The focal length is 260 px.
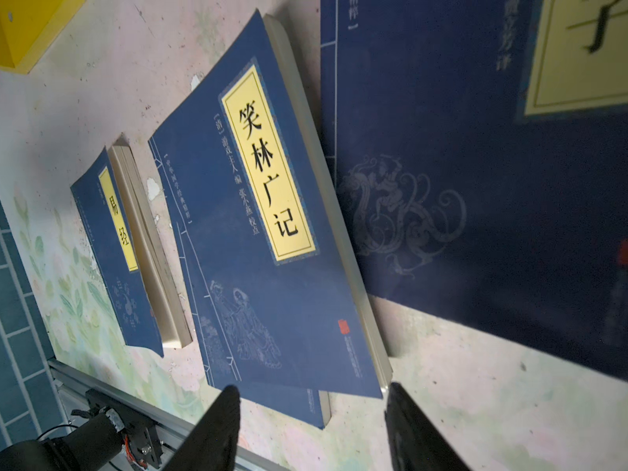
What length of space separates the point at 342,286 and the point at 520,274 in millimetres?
73

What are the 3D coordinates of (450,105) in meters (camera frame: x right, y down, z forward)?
(0.054, -0.048, 0.109)

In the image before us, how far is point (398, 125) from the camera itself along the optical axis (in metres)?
0.121

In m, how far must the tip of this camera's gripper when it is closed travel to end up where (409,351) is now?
0.081

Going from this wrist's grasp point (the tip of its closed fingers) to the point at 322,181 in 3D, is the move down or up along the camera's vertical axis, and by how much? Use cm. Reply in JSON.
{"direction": "up", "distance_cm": 7.8}

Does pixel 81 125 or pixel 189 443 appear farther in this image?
pixel 81 125

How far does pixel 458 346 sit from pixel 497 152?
0.090 m

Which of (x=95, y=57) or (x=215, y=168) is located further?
(x=95, y=57)

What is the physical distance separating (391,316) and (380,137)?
0.090 meters

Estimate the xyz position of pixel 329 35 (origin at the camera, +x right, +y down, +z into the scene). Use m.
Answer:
(0.007, -0.089, 0.131)

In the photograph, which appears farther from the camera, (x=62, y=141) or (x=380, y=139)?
(x=62, y=141)

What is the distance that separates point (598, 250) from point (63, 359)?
0.730 metres

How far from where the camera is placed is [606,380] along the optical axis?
11.3cm

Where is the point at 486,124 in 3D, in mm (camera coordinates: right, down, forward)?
(65, -39, 103)

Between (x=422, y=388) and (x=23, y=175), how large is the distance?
0.572 meters

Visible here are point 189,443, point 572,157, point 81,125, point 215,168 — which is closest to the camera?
point 189,443

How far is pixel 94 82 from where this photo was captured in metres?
0.247

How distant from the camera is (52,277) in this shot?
0.417m

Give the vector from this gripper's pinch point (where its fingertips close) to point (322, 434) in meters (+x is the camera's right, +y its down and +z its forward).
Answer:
(0.009, 0.088, 0.105)

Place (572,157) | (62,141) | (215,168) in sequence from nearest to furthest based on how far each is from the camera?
(572,157), (215,168), (62,141)

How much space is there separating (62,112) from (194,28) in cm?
22.6

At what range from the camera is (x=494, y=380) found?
133 mm

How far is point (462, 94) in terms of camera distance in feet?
0.347

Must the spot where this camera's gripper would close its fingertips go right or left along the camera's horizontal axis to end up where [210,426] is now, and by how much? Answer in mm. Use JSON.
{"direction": "left", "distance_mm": 26}

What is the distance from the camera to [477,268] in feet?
0.379

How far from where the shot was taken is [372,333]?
0.444 feet

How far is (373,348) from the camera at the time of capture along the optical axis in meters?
0.135
